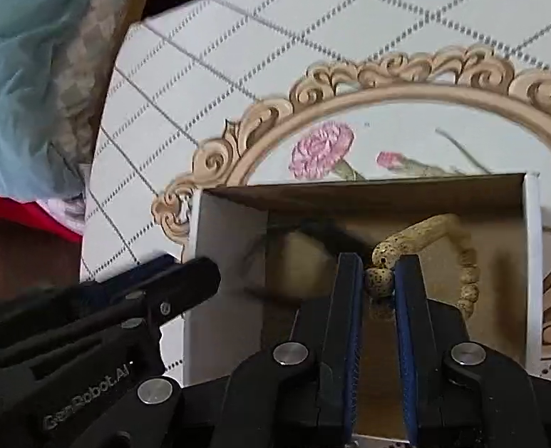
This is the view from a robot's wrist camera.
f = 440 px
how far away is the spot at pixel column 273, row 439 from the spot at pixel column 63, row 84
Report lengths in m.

0.587

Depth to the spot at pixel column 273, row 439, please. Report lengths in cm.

6.4

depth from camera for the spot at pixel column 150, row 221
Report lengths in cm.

37.7

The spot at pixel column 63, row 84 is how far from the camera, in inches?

20.8

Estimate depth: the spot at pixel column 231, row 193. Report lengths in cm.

25.3

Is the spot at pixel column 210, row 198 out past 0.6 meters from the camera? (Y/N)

N

